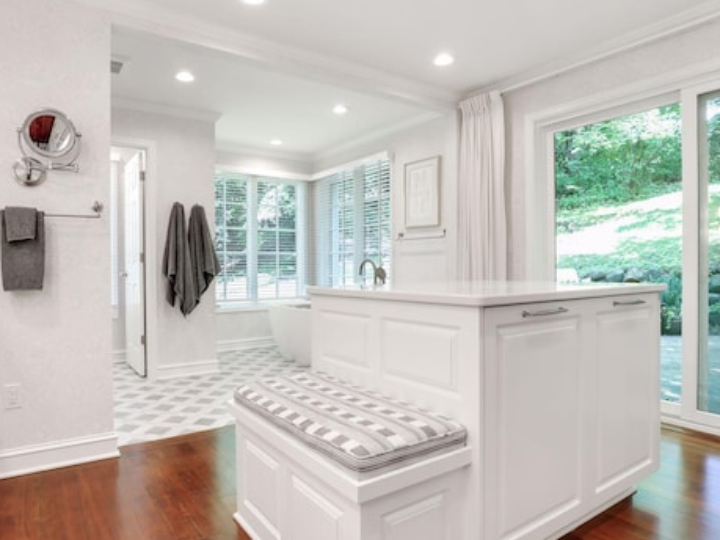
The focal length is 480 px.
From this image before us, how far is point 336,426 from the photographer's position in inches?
52.3

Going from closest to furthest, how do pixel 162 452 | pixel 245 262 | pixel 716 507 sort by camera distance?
pixel 716 507
pixel 162 452
pixel 245 262

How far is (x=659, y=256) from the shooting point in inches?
130

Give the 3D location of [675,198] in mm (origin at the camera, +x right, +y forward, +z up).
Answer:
(2007, 3242, 459)

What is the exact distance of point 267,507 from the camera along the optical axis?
1604mm

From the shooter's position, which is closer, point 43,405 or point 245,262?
point 43,405

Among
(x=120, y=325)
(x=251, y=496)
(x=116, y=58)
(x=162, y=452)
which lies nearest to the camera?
(x=251, y=496)

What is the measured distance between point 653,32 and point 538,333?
2640 mm

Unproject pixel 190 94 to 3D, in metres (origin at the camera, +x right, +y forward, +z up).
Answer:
(-1.45, 3.92, 1.49)

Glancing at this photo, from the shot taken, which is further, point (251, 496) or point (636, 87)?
point (636, 87)

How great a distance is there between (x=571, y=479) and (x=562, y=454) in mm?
129

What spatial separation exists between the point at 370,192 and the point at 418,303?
4.30 meters

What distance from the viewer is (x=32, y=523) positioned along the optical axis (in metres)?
1.75

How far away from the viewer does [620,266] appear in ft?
11.6

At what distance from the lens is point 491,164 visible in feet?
13.1

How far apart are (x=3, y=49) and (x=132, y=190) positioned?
7.83 feet

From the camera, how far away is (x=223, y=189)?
5731mm

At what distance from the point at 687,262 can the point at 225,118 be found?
13.0 feet

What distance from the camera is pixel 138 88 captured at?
12.3 ft

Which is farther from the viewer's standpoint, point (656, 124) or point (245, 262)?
point (245, 262)

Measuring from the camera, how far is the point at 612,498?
1.95 metres

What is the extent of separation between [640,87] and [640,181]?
0.61 m

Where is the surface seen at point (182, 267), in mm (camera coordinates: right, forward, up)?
(-1602, 4149, 21)
